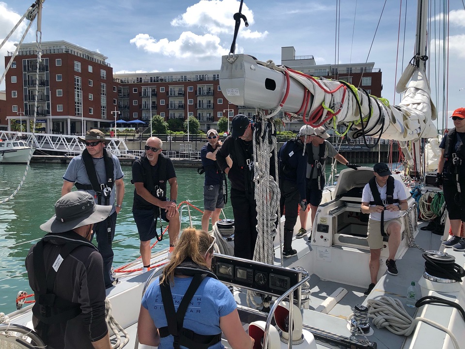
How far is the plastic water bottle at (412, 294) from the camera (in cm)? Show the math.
Opposite edges: (412, 281), (411, 307)
True span: about 24.7 cm
Span in pixels = sqrt((412 - 411)^2 + (307 - 281)^2) = 26 px
Focal length: about 350 px
Depth = focal length * true span / span in pixels = 350 * 24.7 / 26 = 332.5 cm
